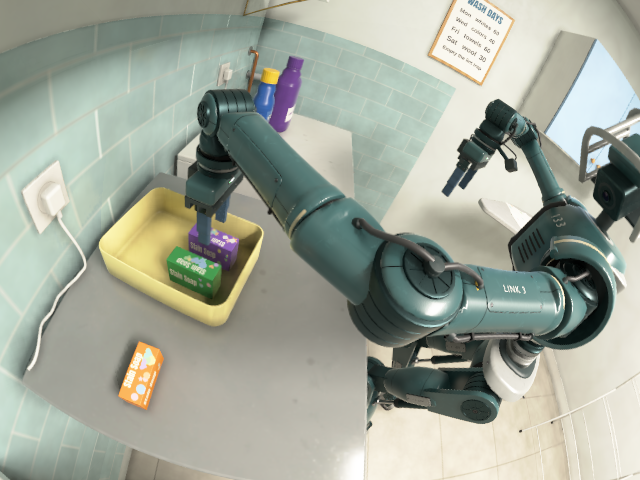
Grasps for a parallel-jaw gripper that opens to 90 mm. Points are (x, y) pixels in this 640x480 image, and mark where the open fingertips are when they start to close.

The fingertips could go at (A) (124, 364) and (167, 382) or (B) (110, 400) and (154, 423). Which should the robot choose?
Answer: A

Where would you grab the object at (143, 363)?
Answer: [[122, 372], [165, 387]]

